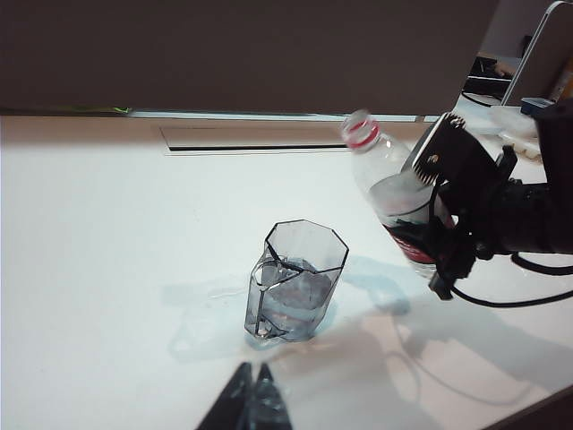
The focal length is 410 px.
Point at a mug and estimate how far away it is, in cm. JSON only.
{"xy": [295, 282], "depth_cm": 35.4}
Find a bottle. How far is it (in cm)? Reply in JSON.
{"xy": [384, 175], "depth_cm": 36.1}
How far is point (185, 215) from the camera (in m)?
0.55
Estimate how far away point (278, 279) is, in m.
0.35
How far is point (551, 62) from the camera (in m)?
1.14
